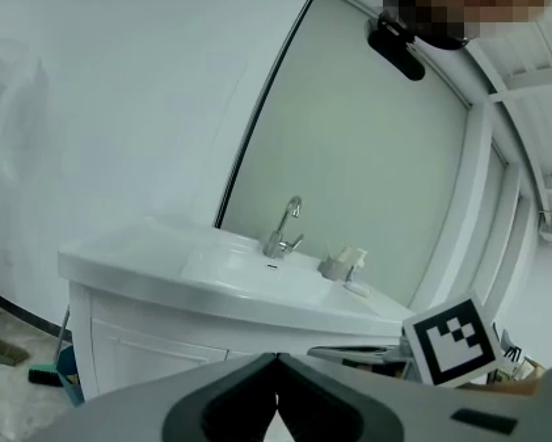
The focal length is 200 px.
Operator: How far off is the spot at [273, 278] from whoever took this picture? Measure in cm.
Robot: 62.3 cm
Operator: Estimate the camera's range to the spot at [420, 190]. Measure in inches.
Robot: 47.3 in
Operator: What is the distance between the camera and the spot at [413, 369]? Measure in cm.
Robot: 10.8 cm
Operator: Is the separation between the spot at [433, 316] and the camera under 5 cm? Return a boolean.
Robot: false
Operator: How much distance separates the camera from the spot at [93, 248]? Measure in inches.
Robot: 10.9 in
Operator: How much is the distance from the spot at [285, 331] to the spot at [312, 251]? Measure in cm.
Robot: 70.4 cm
